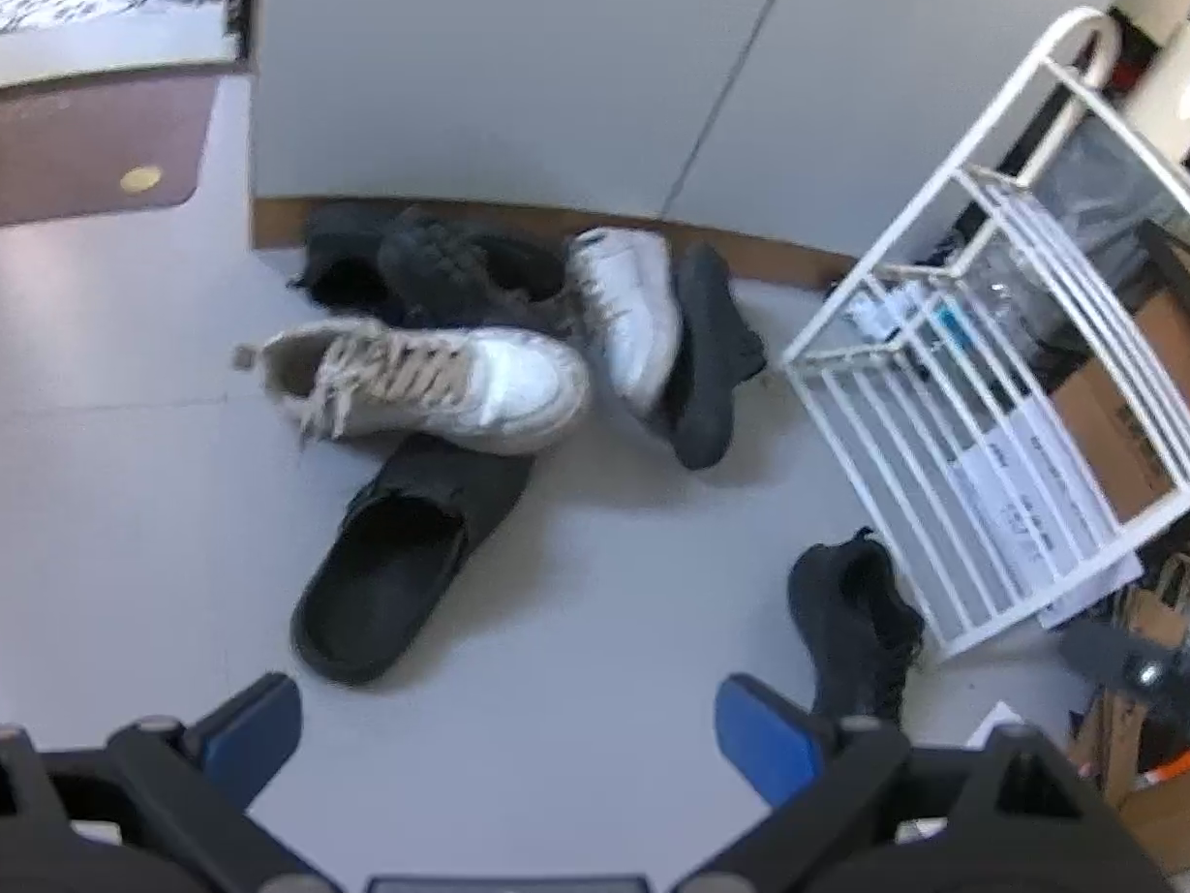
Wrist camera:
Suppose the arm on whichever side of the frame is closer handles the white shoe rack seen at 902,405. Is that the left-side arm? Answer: no
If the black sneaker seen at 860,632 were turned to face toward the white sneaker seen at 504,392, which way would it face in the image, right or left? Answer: left
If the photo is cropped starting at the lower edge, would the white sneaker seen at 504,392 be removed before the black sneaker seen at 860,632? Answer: no
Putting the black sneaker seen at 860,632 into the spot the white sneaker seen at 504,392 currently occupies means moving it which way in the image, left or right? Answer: left
